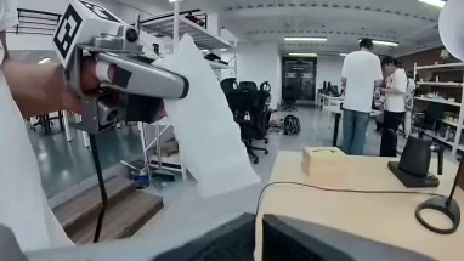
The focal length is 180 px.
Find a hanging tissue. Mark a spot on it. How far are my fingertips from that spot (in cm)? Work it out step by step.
Where the fingertips would meet: pixel (248, 208), depth ≈ 10.7 cm
Hanging tissue: pixel (199, 124), depth ≈ 18.6 cm
Forward = object depth - fingertip depth = 18.6 - 10.7 = 7.9 cm
Right of the fingertips ≈ -5.6 cm
Down from the fingertips ≈ -5.1 cm
Total distance = √(forward² + right² + down²) = √(7.9² + (-5.6)² + (-5.1)²) = 10.9 cm
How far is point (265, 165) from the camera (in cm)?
246.7
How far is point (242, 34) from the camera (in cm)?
480.6
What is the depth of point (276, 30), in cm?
462.4
